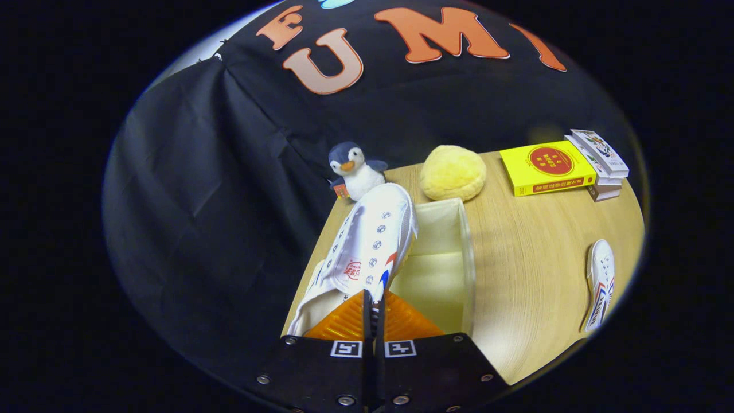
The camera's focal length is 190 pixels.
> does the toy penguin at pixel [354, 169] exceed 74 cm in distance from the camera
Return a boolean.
false
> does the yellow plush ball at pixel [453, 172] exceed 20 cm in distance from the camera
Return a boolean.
true
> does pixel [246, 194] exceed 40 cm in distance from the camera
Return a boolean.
true
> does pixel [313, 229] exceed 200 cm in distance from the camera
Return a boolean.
false
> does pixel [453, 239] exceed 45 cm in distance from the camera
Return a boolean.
false
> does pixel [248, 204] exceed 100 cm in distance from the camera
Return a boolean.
false
